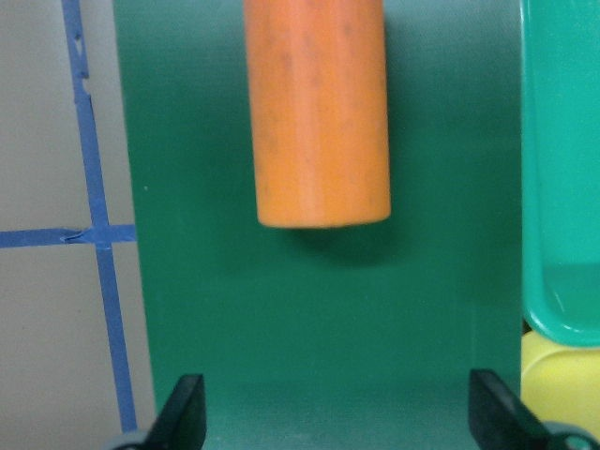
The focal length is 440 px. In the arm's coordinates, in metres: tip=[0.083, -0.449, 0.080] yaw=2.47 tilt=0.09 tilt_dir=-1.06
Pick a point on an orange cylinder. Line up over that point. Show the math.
Orange cylinder: pixel (315, 52)
Where the gripper would land: (334, 367)
Error right in the picture ≈ -0.003 m
Error up in the picture ≈ 0.108 m
Picture right, in the arm's axes = (cos(yaw), sin(yaw)) = (cos(2.47), sin(2.47)) = (-0.783, 0.622)
Picture up, in the arm's axes = (-sin(yaw), cos(yaw)) = (-0.622, -0.783)
Move = error right * picture right + error up * picture up = -0.003 * (-0.783, 0.622) + 0.108 * (-0.622, -0.783) = (-0.065, -0.086) m
New position = tip + move = (0.083, -0.449) + (-0.065, -0.086) = (0.018, -0.535) m
Distance to move = sqrt((-0.065)^2 + (-0.086)^2) = 0.108 m
Lined up to begin with (within 0.02 m)? 0.108 >= 0.02, so no
